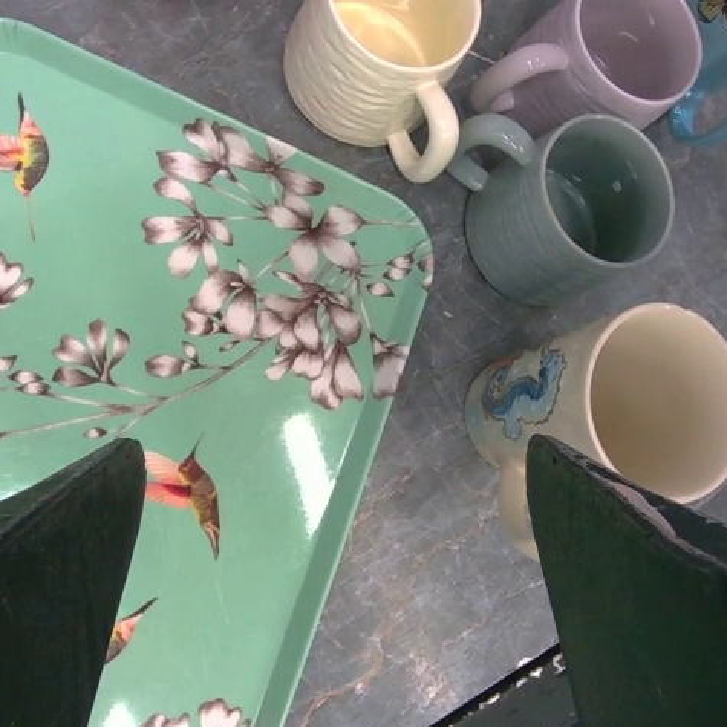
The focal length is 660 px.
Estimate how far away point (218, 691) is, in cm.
36.3
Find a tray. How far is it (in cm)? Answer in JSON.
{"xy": [126, 276], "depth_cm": 37.4}
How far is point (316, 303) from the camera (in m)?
0.402
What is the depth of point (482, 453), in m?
0.420
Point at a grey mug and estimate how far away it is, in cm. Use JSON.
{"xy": [571, 205], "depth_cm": 45.7}
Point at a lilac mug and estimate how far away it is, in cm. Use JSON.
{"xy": [594, 80], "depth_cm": 38.3}
